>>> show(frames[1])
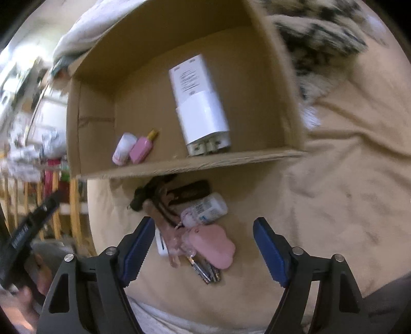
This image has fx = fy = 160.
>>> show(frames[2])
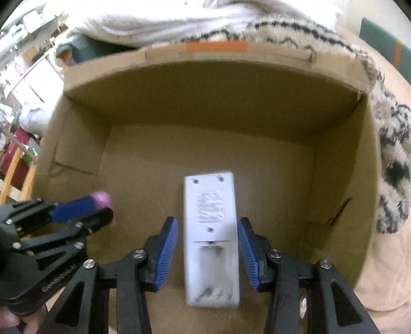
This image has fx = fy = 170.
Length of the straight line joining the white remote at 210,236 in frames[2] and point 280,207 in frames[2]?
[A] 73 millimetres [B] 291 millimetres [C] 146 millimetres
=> A
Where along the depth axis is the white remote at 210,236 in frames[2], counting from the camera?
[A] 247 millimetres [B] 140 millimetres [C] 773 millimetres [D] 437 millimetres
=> B
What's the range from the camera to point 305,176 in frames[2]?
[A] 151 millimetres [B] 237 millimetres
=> A
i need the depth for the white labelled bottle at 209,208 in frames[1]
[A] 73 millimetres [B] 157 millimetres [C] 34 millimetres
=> B
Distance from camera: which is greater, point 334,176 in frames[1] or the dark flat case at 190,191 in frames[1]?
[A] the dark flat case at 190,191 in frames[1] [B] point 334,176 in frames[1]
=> A
